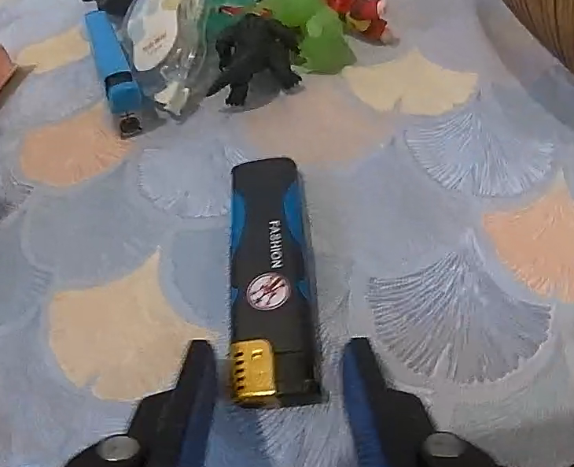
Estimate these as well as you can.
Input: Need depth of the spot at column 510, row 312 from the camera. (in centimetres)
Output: 13.0
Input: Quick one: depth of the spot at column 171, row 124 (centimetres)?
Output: 19.0
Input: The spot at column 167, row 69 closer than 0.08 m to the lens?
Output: no
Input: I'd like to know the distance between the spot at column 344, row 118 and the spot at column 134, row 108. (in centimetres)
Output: 8.3
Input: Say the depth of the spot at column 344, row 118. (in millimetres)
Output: 182
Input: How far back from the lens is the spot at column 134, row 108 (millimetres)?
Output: 180
